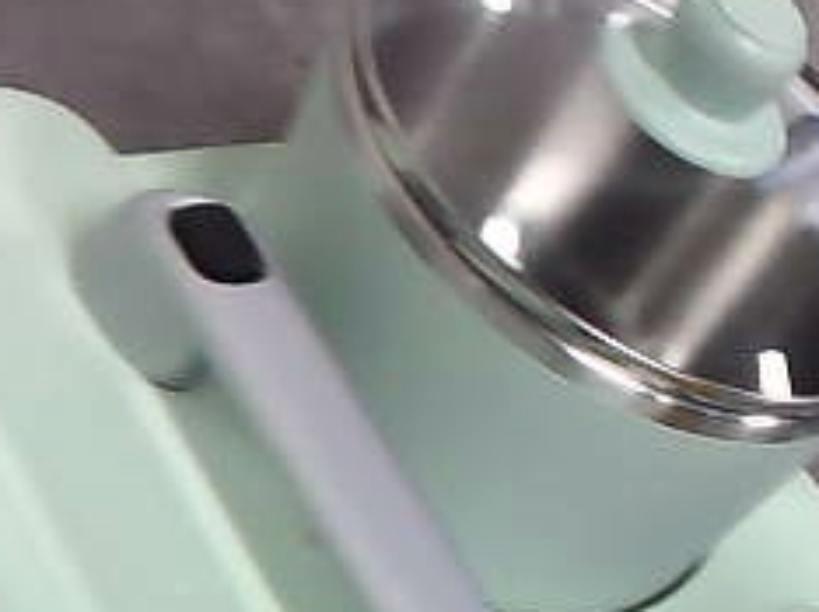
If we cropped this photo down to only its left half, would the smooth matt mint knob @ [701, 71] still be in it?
no
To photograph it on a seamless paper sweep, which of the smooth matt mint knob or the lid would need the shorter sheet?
the smooth matt mint knob
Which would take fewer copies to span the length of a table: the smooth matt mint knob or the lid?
the lid
